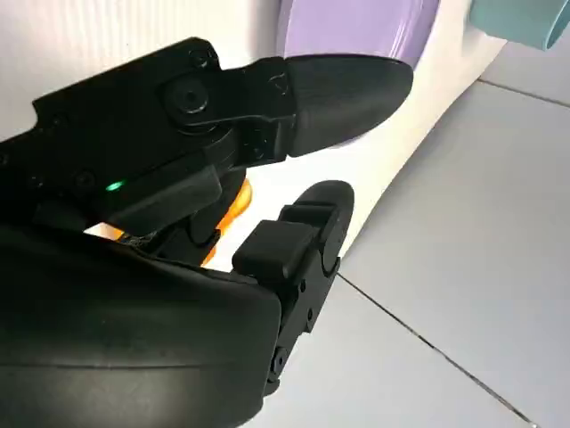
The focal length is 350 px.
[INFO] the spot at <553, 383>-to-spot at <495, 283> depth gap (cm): 7
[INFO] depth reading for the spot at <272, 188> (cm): 36
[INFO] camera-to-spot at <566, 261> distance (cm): 50
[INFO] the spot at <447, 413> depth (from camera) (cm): 49
